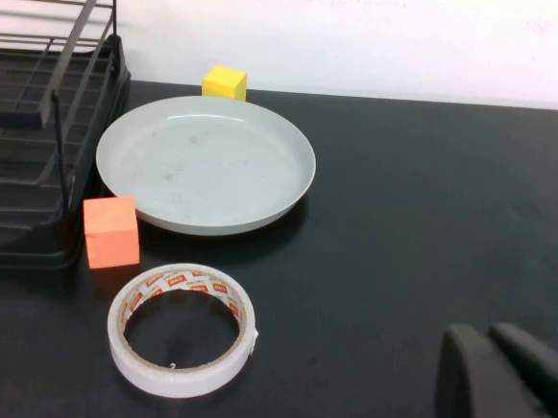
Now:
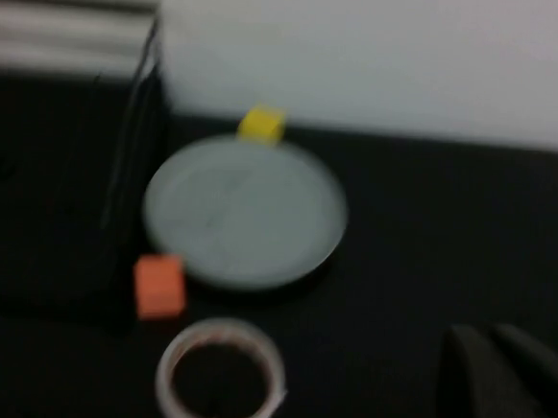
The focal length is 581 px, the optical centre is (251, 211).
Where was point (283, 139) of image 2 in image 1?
[246, 99]
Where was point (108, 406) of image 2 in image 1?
[47, 352]
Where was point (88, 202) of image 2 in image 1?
[33, 152]
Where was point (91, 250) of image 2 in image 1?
[34, 195]
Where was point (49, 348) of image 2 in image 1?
out of view
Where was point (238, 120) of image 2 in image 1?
[201, 88]
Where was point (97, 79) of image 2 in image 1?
[48, 45]
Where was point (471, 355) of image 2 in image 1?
on the gripper
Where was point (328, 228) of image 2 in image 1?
[301, 176]
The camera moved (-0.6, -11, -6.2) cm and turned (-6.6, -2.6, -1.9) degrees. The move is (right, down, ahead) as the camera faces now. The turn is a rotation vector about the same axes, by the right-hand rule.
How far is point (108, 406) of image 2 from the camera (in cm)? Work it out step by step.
Same point in image 1: (47, 352)
Lens distortion: small
Corrected for the turn = (47, 352) rotated by (6.6, 2.6, 1.9) degrees = (77, 275)
Parallax in y = 275 - 406 = -131 px
Pixels from centre = 275 - 211 = 64 px
Depth = (focal length · move down - pixels from centre · move ahead) / parallax = (581 · (-11) - 64 · (-6.2)) / (-131) = (-6391 - (-396.8)) / (-131) = -5994.2 / (-131) = 45.8 cm
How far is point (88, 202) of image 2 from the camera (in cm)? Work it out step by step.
Same point in image 1: (33, 152)
Lens distortion: small
Corrected for the turn = (33, 152) rotated by (6.6, 2.6, 1.9) degrees = (62, 78)
Parallax in y = 78 - 202 = -124 px
Pixels from centre = 78 - 211 = -133 px
Depth = (focal length · move down - pixels from centre · move ahead) / parallax = (581 · (-11) - (-133) · (-6.2)) / (-124) = (-6391 - 824.6) / (-124) = -7215.6 / (-124) = 58.2 cm
